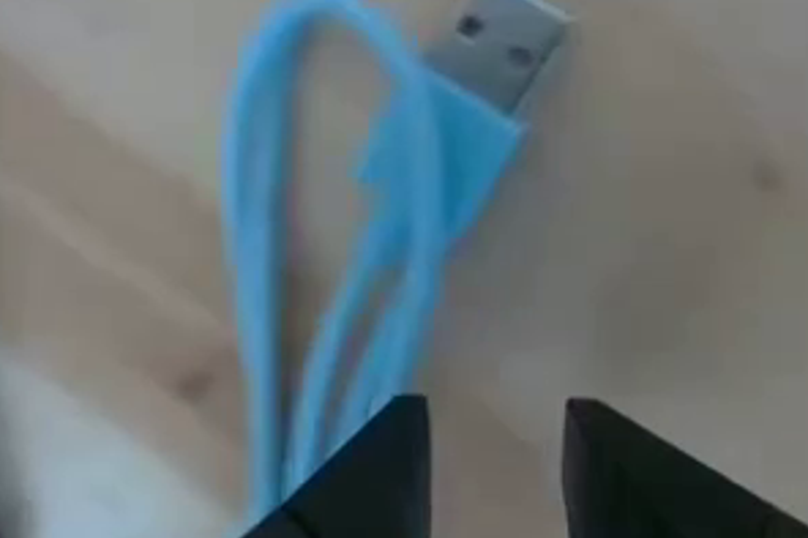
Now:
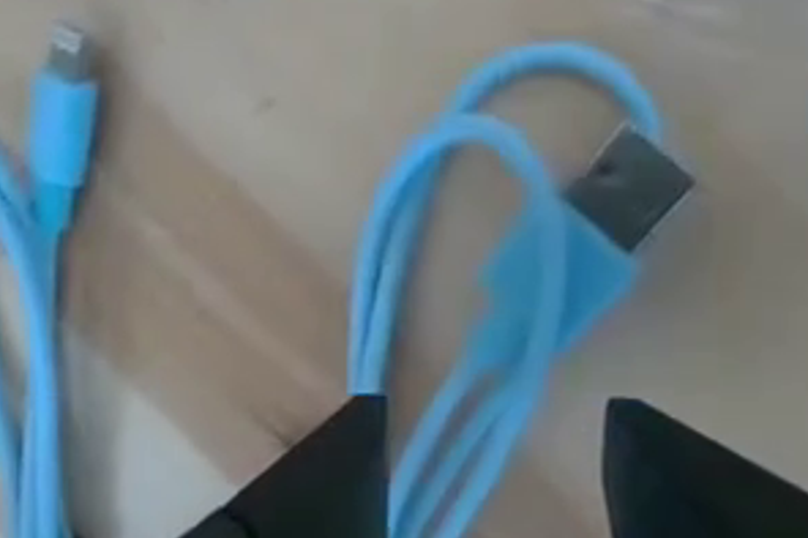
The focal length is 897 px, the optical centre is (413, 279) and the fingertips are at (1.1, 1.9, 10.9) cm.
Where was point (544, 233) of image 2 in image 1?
[410, 109]
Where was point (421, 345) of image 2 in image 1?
[309, 258]
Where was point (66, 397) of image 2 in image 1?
out of view
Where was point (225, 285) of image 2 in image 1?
[90, 228]
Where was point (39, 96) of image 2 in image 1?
out of view
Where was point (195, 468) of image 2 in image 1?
[98, 436]
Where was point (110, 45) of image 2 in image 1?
out of view
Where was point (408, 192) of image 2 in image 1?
[262, 89]
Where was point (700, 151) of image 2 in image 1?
out of view
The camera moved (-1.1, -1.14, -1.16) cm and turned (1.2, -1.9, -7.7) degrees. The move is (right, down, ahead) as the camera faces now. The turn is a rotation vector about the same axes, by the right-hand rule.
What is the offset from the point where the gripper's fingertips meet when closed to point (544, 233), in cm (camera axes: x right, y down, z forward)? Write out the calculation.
Match in image 1: (410, 109)
Lens distortion: small
Without the rotation = (410, 109) rotated by (-1.2, 1.9, 7.7) degrees = (461, 131)
Disparity in y = 131 - 233 = -102 px
Pixels from centre = 131 - 279 = -148 px
Depth = (focal length * move down - pixels from centre * move ahead) / disparity = (897 * (-1.14) - (-148) * (-1.16)) / (-102) = (-1022.58 - 171.68) / (-102) = -1194.26 / (-102) = 11.7 cm
Right of the camera = (x - centre x) * depth / focal length = (544 - 413) * 11.7 / 897 = 1.7 cm
Down from the camera = (y - centre y) * depth / focal length = (233 - 279) * 11.7 / 897 = -0.6 cm
From the fingertips = (right, down, depth) - fingertips = (1.7, -0.6, 11.7) - (1.1, 1.9, 10.9) = (0.6, -2.5, 0.8) cm
Between the fingers? no
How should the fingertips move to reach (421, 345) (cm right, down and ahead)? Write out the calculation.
Match in image 1: (309, 258)
Lens distortion: small
Without the rotation = (309, 258) rotated by (-1.2, 1.9, 7.7) degrees = (341, 265)
Disparity in x = 341 - 421 = -80 px
Pixels from centre = 341 - 413 = -72 px
Depth = (focal length * move right - pixels from centre * move ahead) / disparity = (897 * (-1.1) - (-72) * (-1.16)) / (-80) = (-986.7 - 83.52) / (-80) = -1070.22 / (-80) = 13.4 cm
Right of the camera = (x - centre x) * depth / focal length = (421 - 413) * 13.4 / 897 = 0.1 cm
Down from the camera = (y - centre y) * depth / focal length = (345 - 279) * 13.4 / 897 = 1.0 cm
From the fingertips = (right, down, depth) - fingertips = (0.1, 1.0, 13.4) - (1.1, 1.9, 10.9) = (-1.0, -0.9, 2.5) cm
Between the fingers? no
